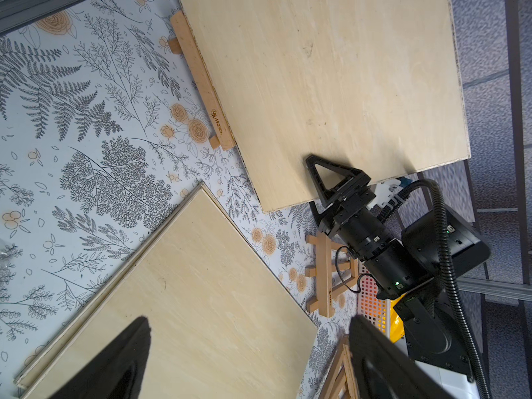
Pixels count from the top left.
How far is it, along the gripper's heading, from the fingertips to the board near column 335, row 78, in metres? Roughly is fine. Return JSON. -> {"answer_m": 0.27}
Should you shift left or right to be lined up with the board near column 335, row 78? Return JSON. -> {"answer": "right"}
